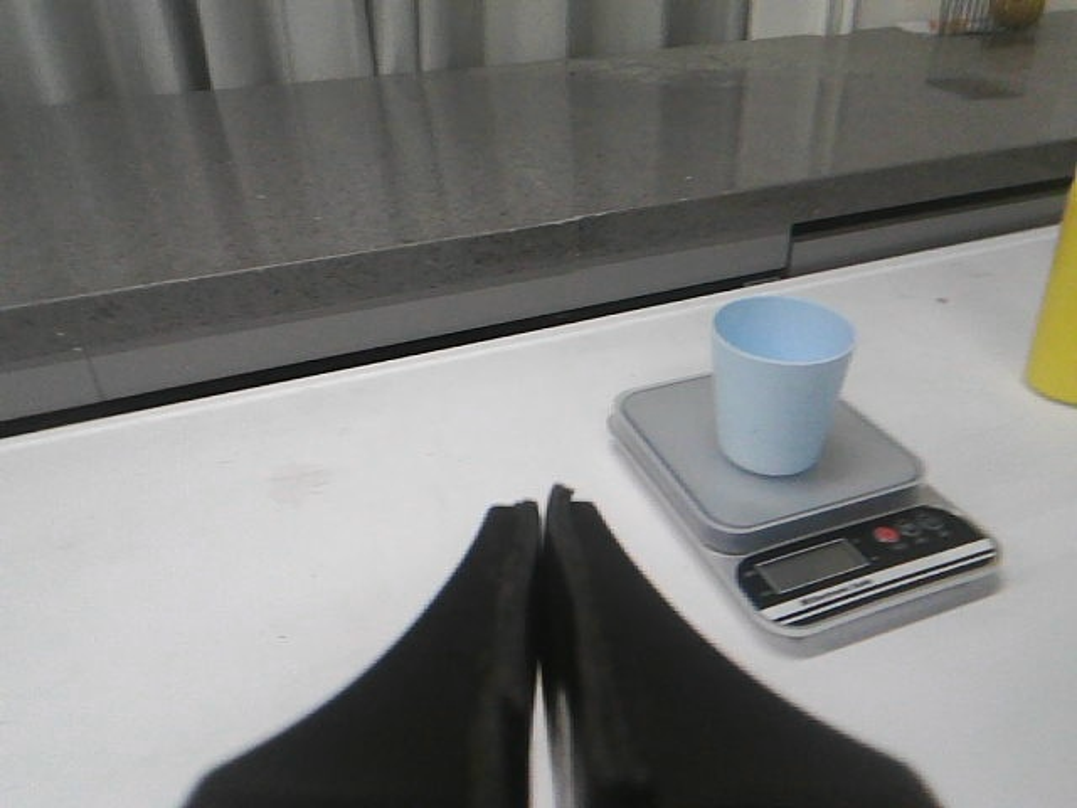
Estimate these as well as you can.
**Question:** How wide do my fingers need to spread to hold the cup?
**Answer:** Looks like 2.6 inches.

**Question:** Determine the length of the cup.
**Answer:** 4.0 inches, roughly.

